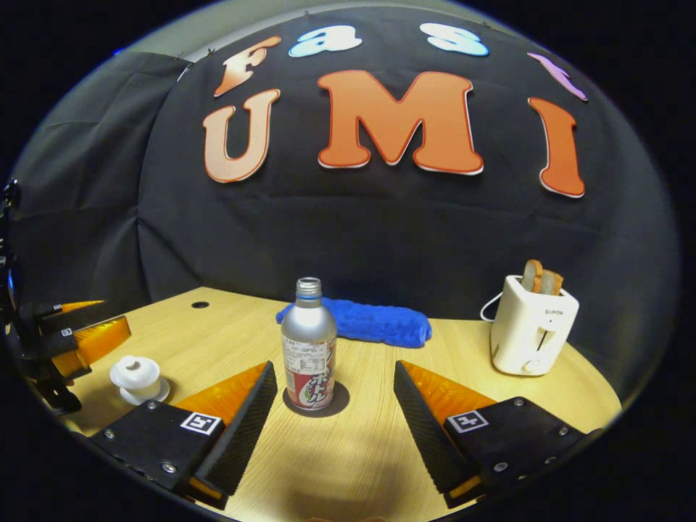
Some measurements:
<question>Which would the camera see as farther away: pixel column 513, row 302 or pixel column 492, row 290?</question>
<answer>pixel column 492, row 290</answer>
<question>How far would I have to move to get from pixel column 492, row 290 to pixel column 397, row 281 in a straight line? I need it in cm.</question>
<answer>22.4</answer>
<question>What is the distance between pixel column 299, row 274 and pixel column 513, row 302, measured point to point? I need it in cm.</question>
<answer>44.3</answer>
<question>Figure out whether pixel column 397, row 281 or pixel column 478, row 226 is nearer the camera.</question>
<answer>pixel column 478, row 226</answer>
